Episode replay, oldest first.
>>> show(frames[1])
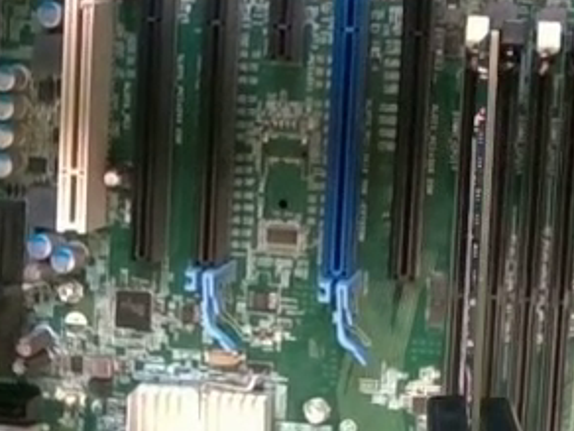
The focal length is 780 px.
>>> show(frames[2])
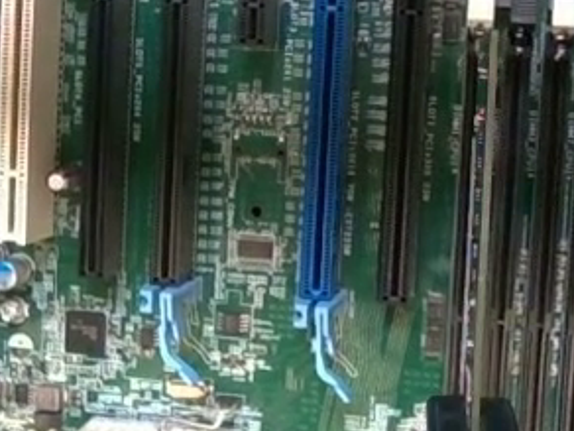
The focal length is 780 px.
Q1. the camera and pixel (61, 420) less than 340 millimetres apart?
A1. yes

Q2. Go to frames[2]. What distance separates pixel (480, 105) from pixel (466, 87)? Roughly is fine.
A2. 6 millimetres

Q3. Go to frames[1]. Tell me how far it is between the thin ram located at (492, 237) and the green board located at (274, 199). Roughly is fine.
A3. 70 millimetres or so.

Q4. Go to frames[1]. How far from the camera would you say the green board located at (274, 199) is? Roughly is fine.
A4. The green board located at (274, 199) sits about 252 millimetres away.

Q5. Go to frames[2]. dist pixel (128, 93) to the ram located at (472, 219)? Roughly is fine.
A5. It comes to 100 millimetres.

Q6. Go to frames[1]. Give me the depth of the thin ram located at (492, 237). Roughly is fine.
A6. I'd estimate 236 millimetres.

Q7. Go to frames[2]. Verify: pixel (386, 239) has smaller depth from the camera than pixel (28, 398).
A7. yes

